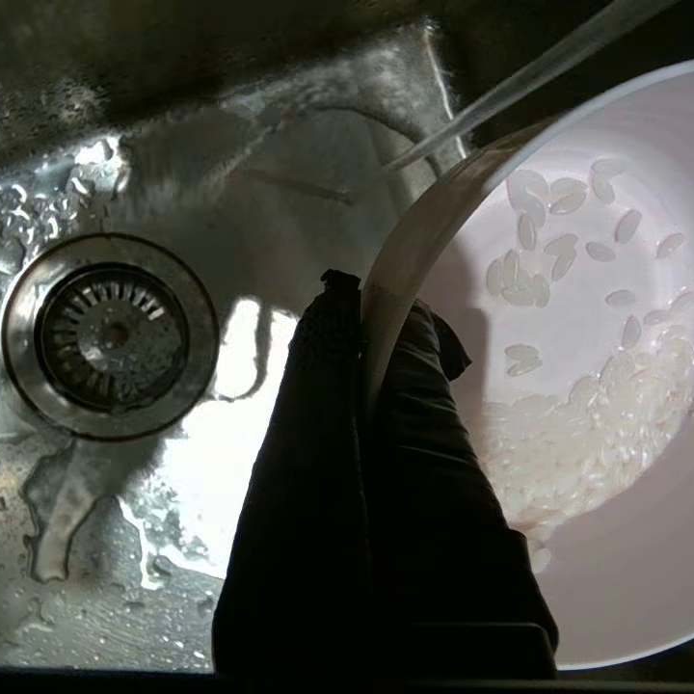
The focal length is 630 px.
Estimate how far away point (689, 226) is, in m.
0.161
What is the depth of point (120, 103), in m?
0.303
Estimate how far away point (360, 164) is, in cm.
34.8
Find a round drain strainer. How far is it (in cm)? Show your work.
Location: (109, 329)
Opposite edges: (2, 337), (217, 337)
Span in pixels = 217 - 2 = 215 px
Physical span: about 11.3 cm
Depth = focal length * physical span / span in pixels = 630 * 11.3 / 215 = 33.1 cm
